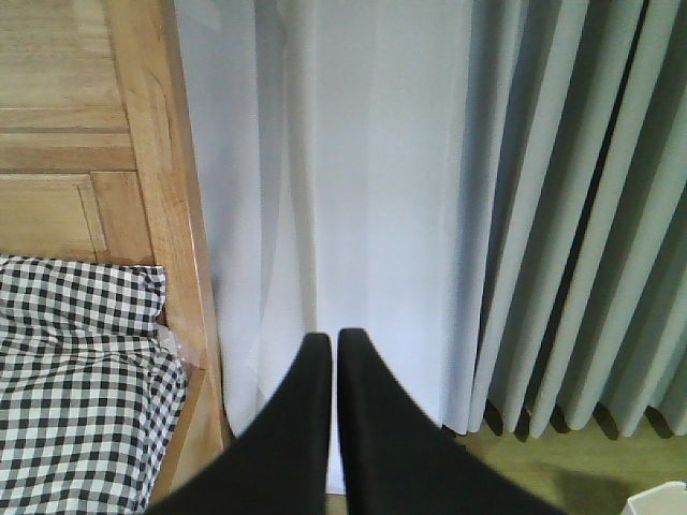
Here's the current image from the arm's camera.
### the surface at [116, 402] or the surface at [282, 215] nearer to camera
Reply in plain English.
The surface at [116, 402], I think.

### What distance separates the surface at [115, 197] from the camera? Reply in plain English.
Close to 74.1 cm.

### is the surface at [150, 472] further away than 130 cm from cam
no

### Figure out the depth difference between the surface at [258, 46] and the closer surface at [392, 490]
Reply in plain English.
About 72.1 cm further away.

